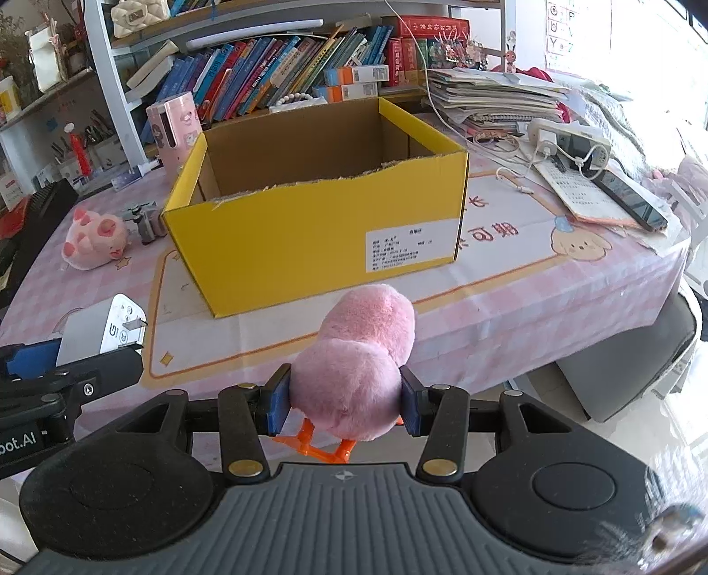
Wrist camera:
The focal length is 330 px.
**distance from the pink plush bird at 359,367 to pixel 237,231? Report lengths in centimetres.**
16.9

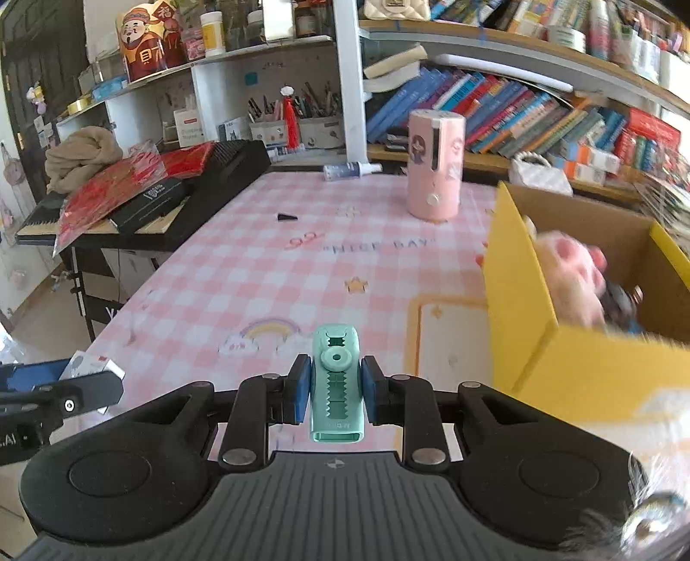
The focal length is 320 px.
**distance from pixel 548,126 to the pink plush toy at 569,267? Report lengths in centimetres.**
57.0

